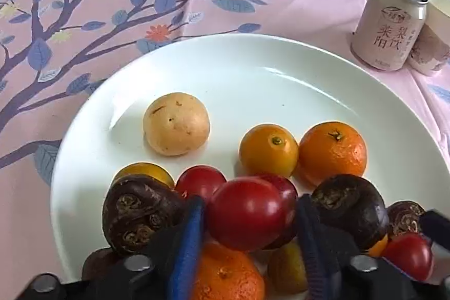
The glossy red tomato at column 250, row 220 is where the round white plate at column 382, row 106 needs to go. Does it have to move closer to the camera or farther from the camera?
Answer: closer
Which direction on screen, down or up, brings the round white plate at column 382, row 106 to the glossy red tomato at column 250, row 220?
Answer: down
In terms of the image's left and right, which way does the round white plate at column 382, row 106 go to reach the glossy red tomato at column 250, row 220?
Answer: left
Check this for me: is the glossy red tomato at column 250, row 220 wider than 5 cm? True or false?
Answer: false
